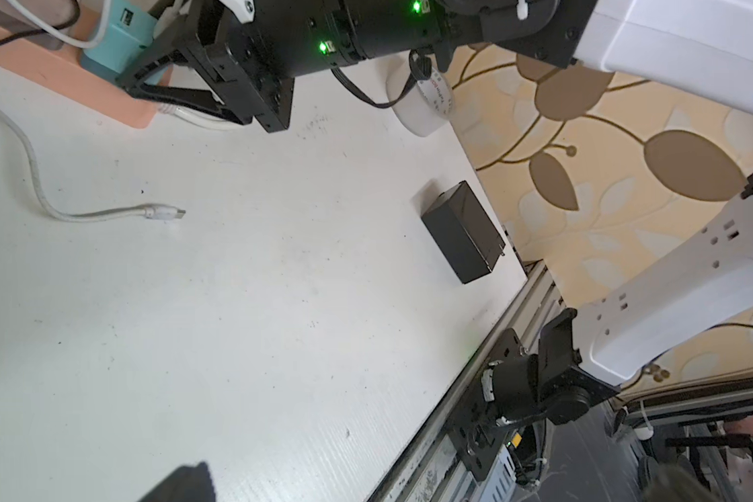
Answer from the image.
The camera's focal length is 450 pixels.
Taking the black box at (460,226) as the reference point, is the teal charger block at (129,33) to the right or to the left in the picture? -> Left.
Does the black box at (460,226) need to move down or up in the image so that it reaches the teal charger block at (129,33)? -> Up.
Which is true of the black box at (460,226) compared with the teal charger block at (129,33): it is farther from the camera, or it is closer to the camera? -> Farther.
Is the black box at (460,226) narrow enough for gripper fingers that max out at 0.1 metres? True or false? -> True.
